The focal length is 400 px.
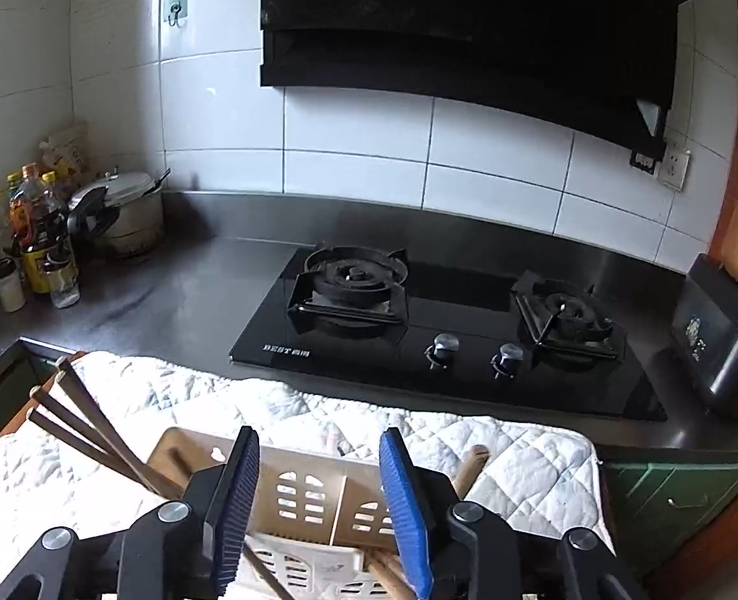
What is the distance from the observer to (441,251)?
0.934 meters

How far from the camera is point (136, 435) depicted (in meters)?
0.390

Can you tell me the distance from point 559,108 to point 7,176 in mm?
1276

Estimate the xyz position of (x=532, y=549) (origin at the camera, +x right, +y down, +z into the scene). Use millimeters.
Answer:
(38, 53, 70)

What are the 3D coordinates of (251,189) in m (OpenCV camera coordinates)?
(-0.286, -0.282, 0.937)

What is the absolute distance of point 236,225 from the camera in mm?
955

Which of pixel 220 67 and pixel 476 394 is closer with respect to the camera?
pixel 476 394

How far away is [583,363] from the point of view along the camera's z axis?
2.133 ft

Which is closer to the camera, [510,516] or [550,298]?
[510,516]

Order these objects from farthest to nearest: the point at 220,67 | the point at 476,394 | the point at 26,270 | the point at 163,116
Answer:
the point at 163,116, the point at 220,67, the point at 26,270, the point at 476,394

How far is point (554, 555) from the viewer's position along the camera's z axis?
0.067 meters

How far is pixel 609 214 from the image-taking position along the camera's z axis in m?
0.850

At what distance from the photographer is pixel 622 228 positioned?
2.818ft

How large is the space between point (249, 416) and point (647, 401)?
664mm

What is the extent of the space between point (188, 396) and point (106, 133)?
0.881 meters

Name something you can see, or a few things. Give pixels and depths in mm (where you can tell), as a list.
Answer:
- black appliance (731, 339)
- black gas hob (433, 320): 719 mm
- white slotted utensil holder (311, 501): 271 mm
- pot (123, 216): 766 mm

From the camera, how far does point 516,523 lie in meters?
0.349

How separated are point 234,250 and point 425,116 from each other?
1.777ft
